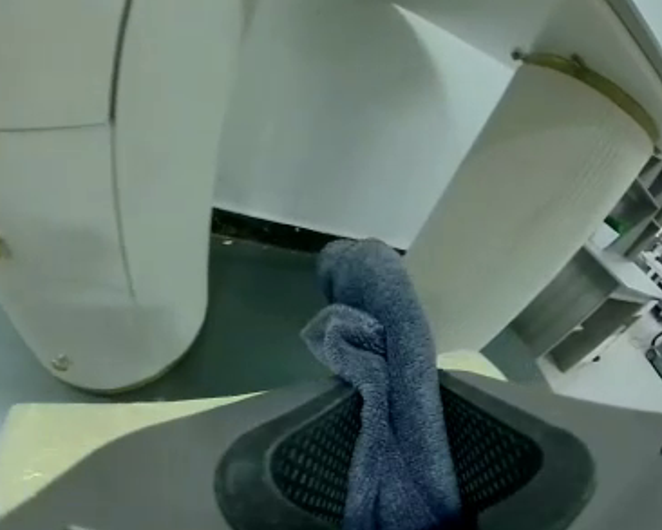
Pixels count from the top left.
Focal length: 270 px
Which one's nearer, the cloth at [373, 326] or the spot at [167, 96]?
the cloth at [373, 326]
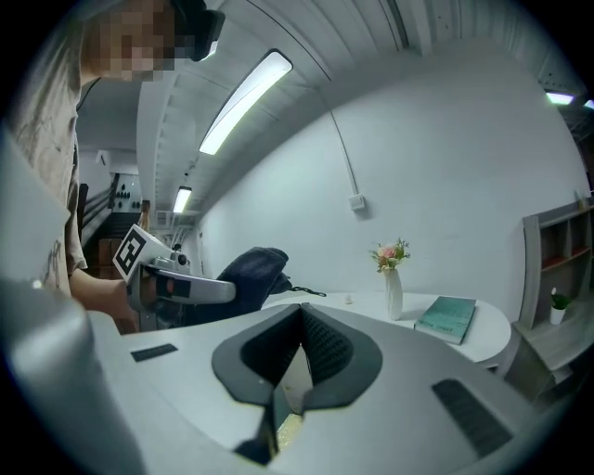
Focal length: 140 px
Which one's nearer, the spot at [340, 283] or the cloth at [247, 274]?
the cloth at [247, 274]
